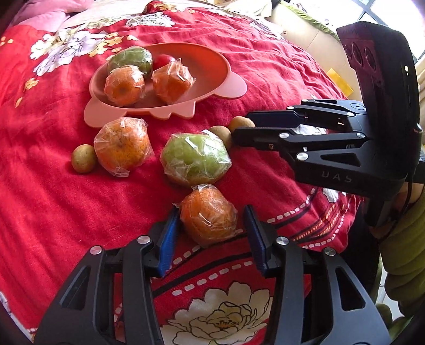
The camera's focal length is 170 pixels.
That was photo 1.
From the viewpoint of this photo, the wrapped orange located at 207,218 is 9.4 cm away.
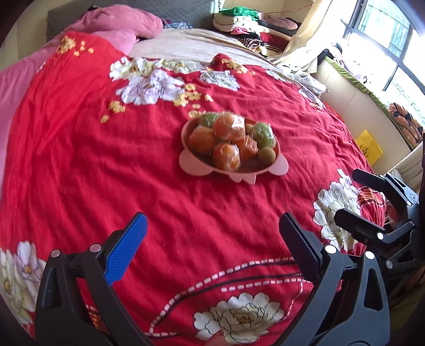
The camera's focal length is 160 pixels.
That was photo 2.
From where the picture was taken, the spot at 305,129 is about 31.3 cm away.
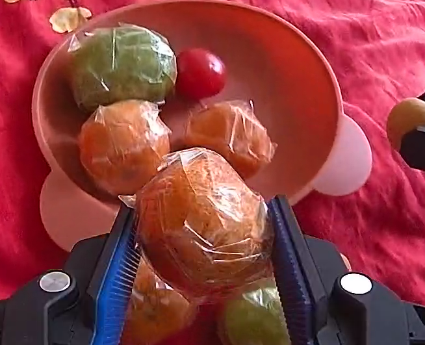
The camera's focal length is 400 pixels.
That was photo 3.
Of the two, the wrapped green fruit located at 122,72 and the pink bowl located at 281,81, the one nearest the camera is the wrapped green fruit.
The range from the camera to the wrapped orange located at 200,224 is 9.7 cm.
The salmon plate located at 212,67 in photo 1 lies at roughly 17.2 cm from the camera.
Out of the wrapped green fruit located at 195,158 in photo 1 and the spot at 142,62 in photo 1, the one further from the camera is the spot at 142,62 in photo 1.
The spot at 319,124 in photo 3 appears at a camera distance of 20.4 cm.
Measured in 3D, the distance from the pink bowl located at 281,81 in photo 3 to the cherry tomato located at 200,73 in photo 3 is 5.1 cm.
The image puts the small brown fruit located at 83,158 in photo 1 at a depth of 9.5 cm.
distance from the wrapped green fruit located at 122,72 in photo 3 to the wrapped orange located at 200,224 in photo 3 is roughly 10.5 cm
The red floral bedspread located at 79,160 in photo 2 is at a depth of 17.9 cm.
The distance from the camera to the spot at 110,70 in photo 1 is 12.6 cm.
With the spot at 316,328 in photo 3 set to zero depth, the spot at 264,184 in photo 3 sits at 11.7 cm.
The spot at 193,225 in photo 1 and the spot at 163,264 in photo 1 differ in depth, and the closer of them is the spot at 163,264 in photo 1.
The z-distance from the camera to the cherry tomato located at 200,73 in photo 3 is 20.0 cm.
